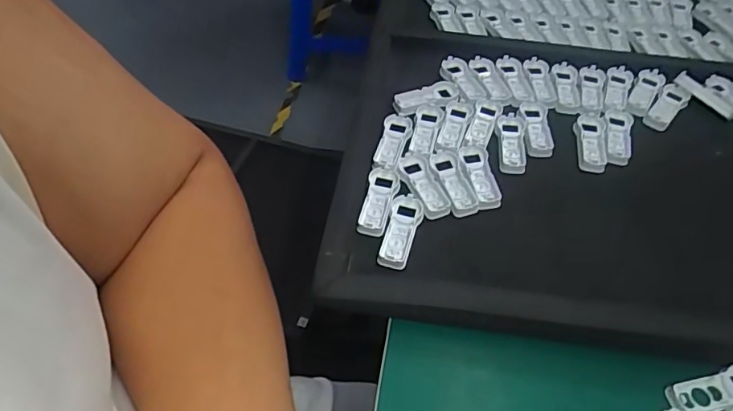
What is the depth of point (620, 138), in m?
0.414
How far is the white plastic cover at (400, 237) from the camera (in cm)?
34.9
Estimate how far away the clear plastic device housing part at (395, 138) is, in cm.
39.6
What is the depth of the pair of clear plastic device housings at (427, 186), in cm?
37.3
